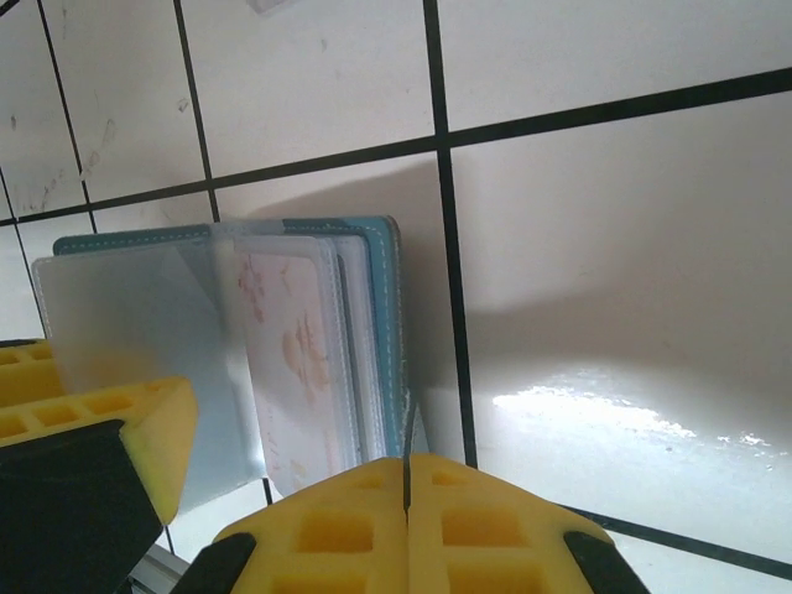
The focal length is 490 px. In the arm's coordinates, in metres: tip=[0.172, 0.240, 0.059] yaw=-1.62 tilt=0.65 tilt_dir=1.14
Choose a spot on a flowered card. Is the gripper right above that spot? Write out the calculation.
Flowered card: pixel (291, 359)
Where the gripper would land: (510, 393)
Gap right in the image ~ -0.061 m
Gap up in the image ~ 0.005 m
Image right, in the arm's axes = (cos(yaw), sin(yaw)) = (cos(-1.62), sin(-1.62)) = (-0.049, -0.999)
Image up, in the arm's axes = (-sin(yaw), cos(yaw)) = (0.999, -0.049)
Move = gap right * image right + gap up * image up = -0.061 * (-0.049, -0.999) + 0.005 * (0.999, -0.049) = (0.008, 0.061) m
Goal = tip + move = (0.172, 0.240) + (0.008, 0.061) = (0.180, 0.301) m
Distance to move = sqrt(0.008**2 + 0.061**2) = 0.062 m
Lined up (within 0.02 m)? 0.062 >= 0.02, so no
